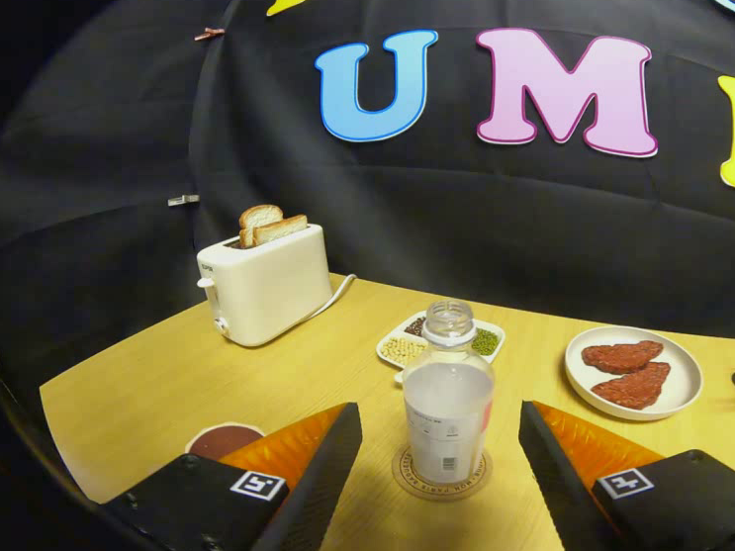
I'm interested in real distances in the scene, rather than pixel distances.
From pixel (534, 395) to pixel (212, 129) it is 118 cm.
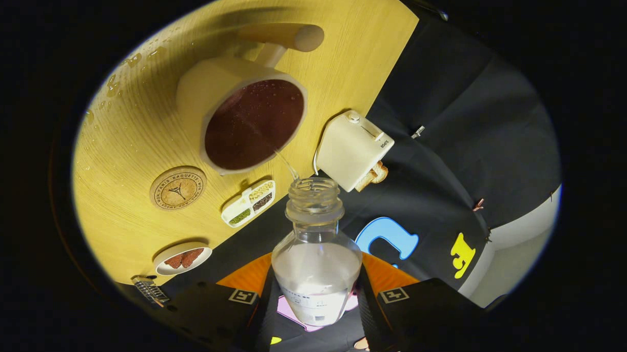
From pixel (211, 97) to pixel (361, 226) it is 71 cm.
